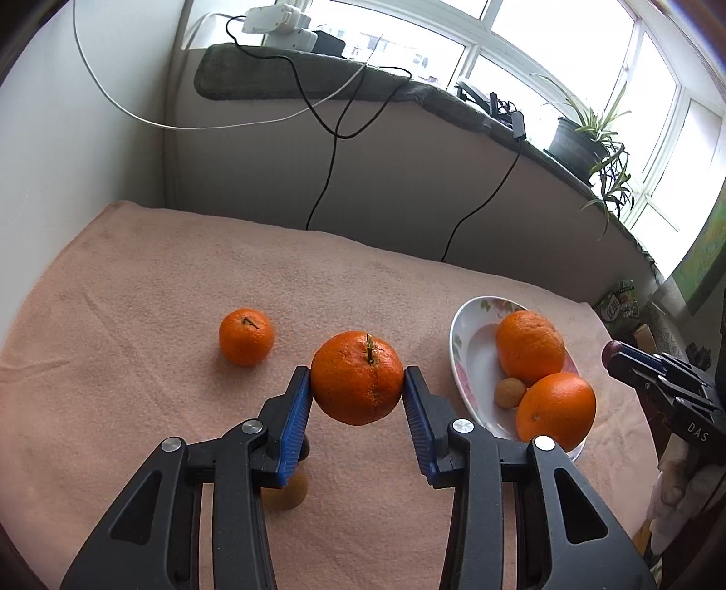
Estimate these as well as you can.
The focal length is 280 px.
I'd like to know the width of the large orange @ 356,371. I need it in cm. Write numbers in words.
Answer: four centimetres
